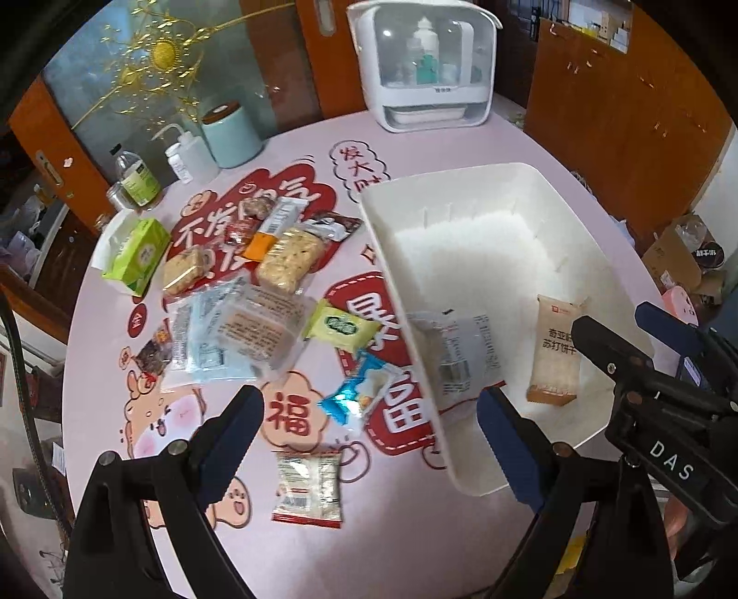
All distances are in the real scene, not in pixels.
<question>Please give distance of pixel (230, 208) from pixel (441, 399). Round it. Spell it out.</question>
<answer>Forty-six centimetres</answer>
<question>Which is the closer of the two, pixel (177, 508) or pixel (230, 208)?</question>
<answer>Pixel (177, 508)</answer>
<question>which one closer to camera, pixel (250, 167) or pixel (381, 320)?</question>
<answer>Pixel (381, 320)</answer>
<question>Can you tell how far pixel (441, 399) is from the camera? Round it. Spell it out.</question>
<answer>Twenty-two centimetres</answer>
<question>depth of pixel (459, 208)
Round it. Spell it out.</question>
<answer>Thirty-five centimetres</answer>
